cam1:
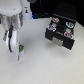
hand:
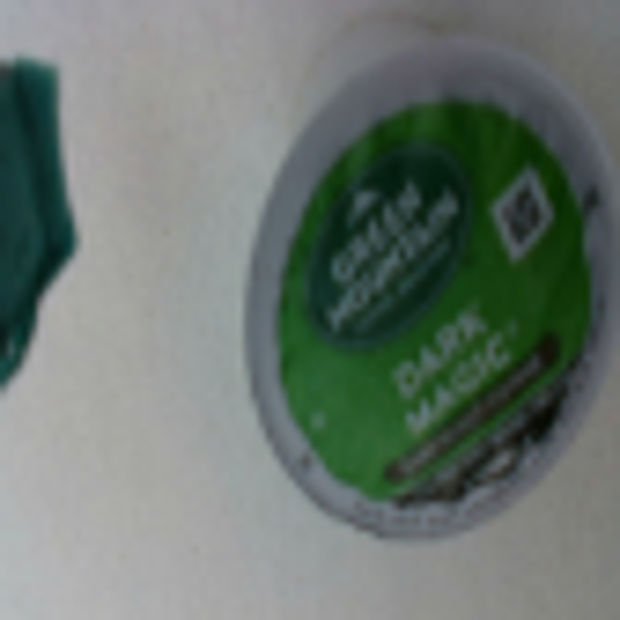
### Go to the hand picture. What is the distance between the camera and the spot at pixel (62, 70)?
299mm

